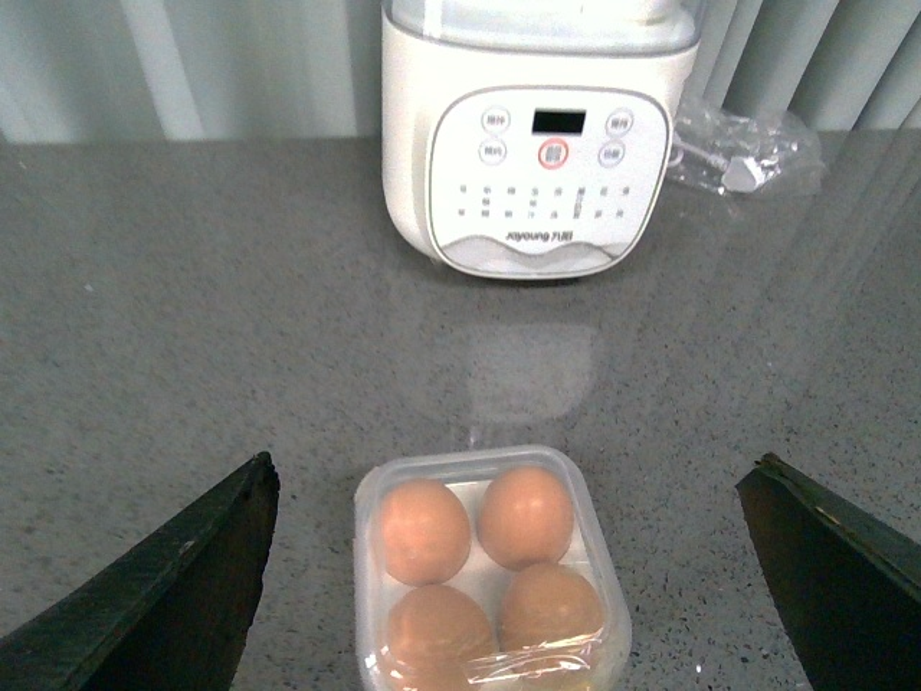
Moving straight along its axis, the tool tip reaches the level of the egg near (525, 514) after nine centimetres.
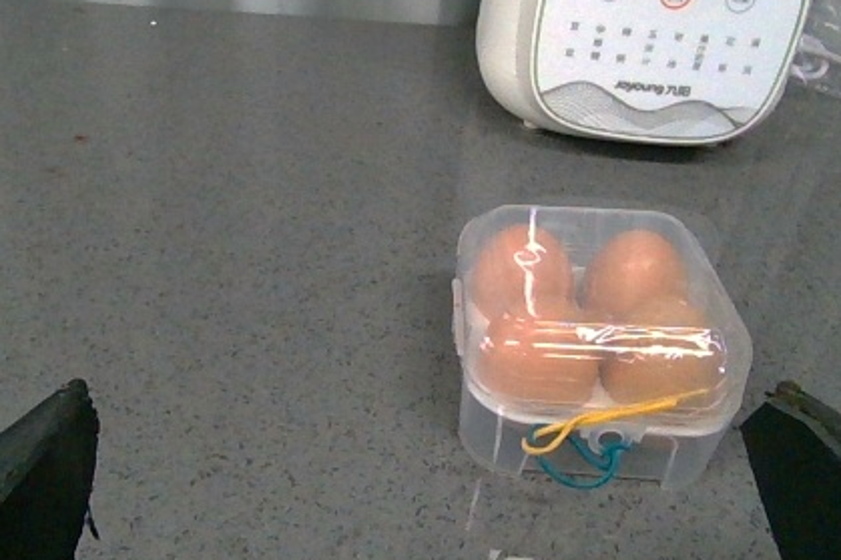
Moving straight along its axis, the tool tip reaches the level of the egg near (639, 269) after nineteen centimetres.
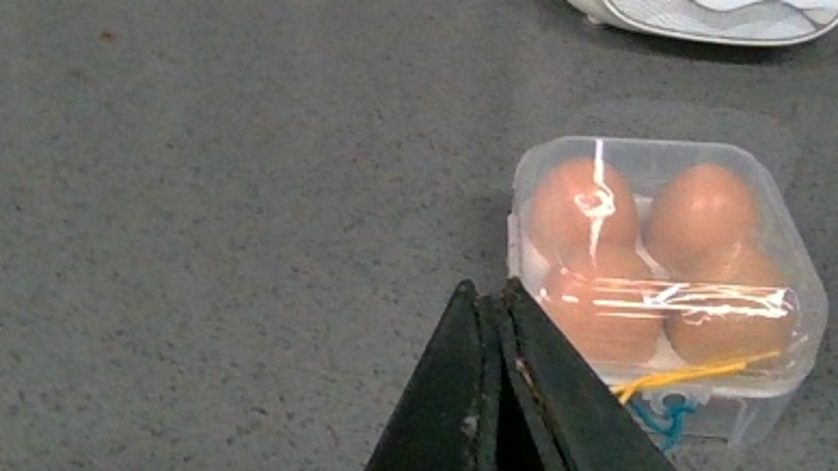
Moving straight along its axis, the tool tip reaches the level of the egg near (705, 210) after eighteen centimetres.
